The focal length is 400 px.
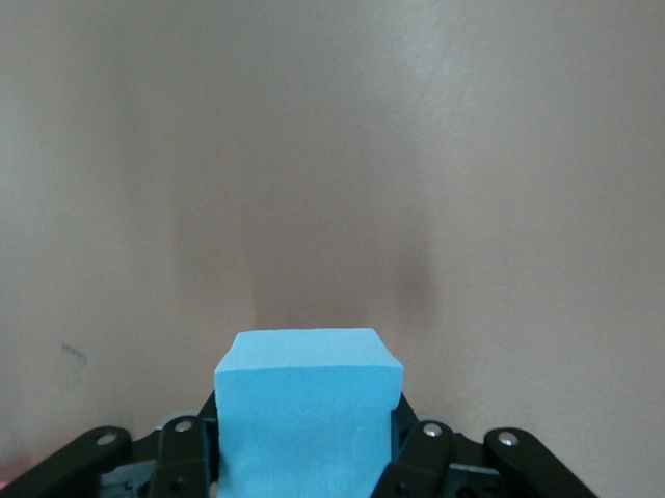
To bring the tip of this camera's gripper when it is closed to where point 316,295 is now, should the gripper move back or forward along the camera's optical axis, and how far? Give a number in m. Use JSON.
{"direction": "forward", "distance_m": 0.066}

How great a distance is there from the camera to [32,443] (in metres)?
0.253

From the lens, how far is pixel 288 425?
123 millimetres

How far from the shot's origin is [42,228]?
26.0 centimetres

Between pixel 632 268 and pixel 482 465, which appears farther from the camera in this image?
pixel 632 268

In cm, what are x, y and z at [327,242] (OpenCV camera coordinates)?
(-0.5, -0.6, 23.0)

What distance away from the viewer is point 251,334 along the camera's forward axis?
15.4 cm

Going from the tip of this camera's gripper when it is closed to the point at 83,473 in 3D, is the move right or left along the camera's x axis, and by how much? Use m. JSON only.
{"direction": "left", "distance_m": 0.051}

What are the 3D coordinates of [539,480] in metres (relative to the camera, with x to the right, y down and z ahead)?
(0.047, 0.052, 0.091)

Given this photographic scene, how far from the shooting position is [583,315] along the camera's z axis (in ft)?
0.679

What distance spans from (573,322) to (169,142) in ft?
0.829

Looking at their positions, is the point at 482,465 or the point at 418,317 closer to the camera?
the point at 482,465

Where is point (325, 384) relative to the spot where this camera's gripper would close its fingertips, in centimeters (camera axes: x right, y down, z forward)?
(0.7, -2.2, -4.1)

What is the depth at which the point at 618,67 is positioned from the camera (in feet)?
0.692

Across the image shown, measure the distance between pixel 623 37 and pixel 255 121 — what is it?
20.6 centimetres

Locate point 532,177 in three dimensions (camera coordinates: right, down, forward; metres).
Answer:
(0.105, -0.041, 0.215)

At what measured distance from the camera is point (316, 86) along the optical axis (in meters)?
0.236

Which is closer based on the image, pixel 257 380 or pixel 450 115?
pixel 257 380

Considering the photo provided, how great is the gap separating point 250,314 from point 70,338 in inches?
4.78

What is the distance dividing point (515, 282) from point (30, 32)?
1.137 ft

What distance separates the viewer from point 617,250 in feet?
0.677

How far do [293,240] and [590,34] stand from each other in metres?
0.196

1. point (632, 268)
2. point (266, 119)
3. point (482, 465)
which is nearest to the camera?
point (482, 465)

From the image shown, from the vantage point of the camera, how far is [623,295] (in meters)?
0.205

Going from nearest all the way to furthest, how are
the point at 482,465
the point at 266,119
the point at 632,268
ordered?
1. the point at 482,465
2. the point at 632,268
3. the point at 266,119

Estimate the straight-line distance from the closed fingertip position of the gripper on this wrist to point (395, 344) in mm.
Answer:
72

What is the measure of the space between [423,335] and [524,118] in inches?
5.12
